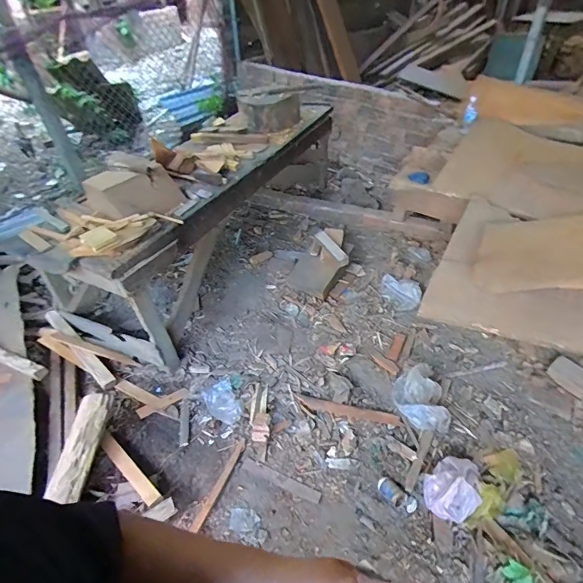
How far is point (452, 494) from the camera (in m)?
1.35
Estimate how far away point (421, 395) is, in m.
1.61
